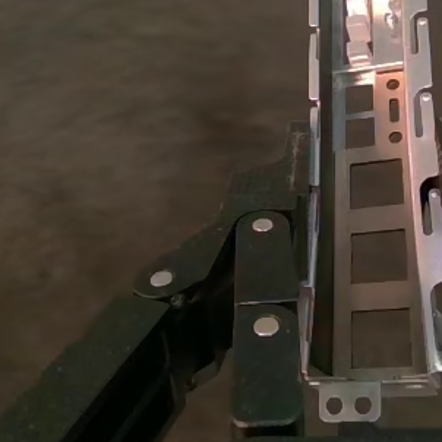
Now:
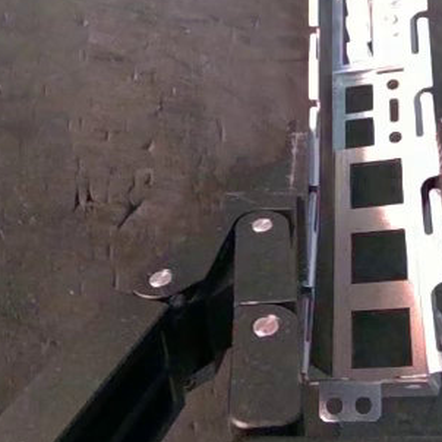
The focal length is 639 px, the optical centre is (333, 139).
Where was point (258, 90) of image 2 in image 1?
[103, 167]
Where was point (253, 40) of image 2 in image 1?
[86, 134]
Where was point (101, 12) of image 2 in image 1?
out of view
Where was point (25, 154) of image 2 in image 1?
out of view
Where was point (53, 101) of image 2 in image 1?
out of view
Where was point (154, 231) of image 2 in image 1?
[69, 290]
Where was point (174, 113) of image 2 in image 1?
[51, 209]
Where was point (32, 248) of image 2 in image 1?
out of view
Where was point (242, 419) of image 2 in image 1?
on the gripper
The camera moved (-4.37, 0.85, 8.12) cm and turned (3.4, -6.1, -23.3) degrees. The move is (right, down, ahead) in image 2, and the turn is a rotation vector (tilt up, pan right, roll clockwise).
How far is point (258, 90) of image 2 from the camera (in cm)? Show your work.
In image 1: (103, 167)
Lens distortion: small
Without the rotation = (103, 167) rotated by (-3.4, 6.1, 23.3) degrees = (175, 125)
Shift in x = 175 - 258 = -83 px
Pixels from centre = 175 - 333 = -158 px
Depth = (focal length * move right - pixels from centre * move ahead) / shift = (639 * (-4.37) - (-158) * 8.12) / (-83) = (-2792.43 - (-1282.96)) / (-83) = -1509.47 / (-83) = 18.2 cm
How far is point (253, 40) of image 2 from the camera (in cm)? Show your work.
In image 1: (86, 134)
Lens distortion: small
Without the rotation = (86, 134) rotated by (-3.4, 6.1, 23.3) degrees = (174, 90)
Shift in x = 174 - 253 = -79 px
Pixels from centre = 174 - 333 = -159 px
Depth = (focal length * move right - pixels from centre * move ahead) / shift = (639 * (-4.37) - (-159) * 8.12) / (-79) = (-2792.43 - (-1291.08)) / (-79) = -1501.35 / (-79) = 19.0 cm
